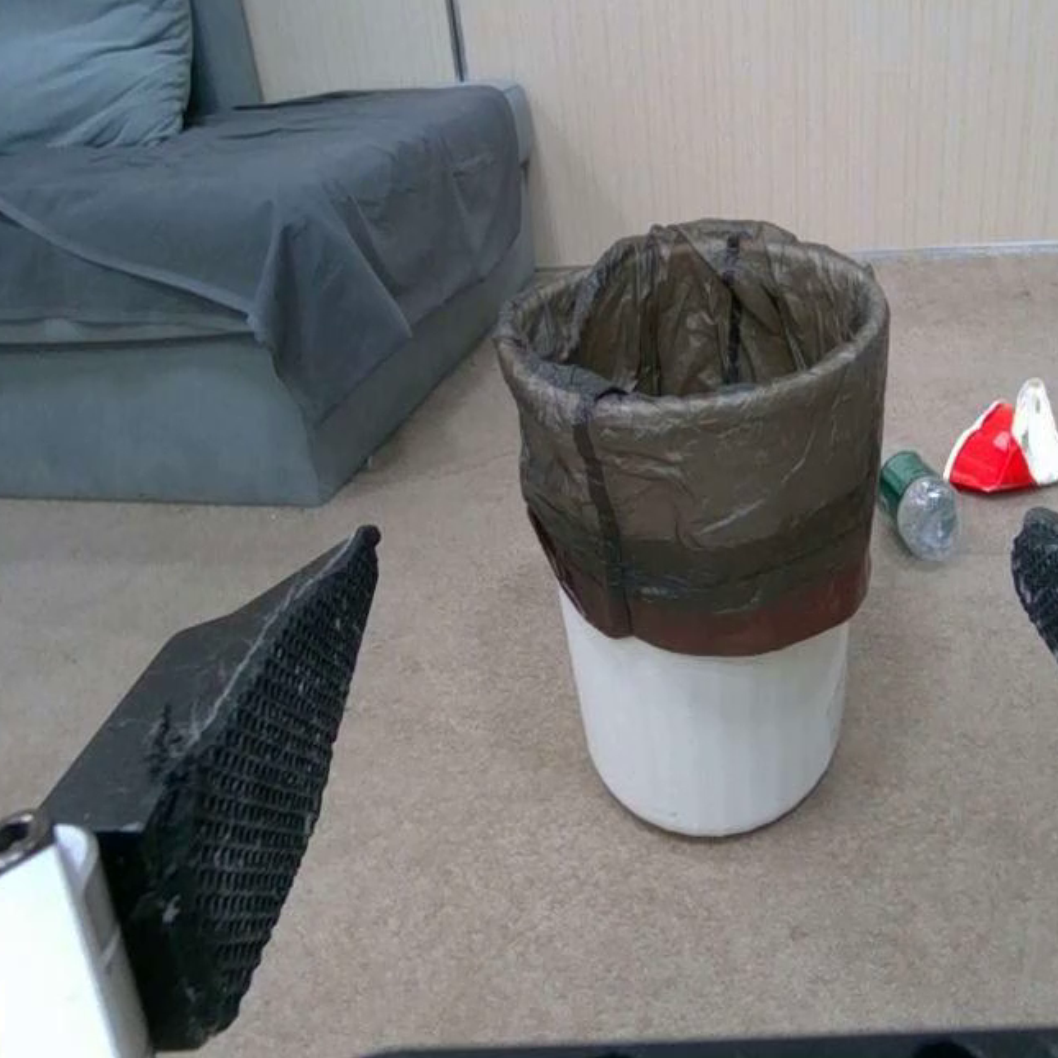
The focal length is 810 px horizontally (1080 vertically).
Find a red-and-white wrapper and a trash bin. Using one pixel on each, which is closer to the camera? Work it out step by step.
Red-and-white wrapper: pixel (1009, 443), depth ≈ 87.7 cm
Trash bin: pixel (702, 519), depth ≈ 43.5 cm
Comparison: 43.5 < 87.7
Closer to the camera: trash bin
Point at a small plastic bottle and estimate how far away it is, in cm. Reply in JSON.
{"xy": [919, 502], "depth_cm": 78.3}
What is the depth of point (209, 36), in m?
1.501
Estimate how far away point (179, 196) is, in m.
0.867
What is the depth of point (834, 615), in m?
0.484
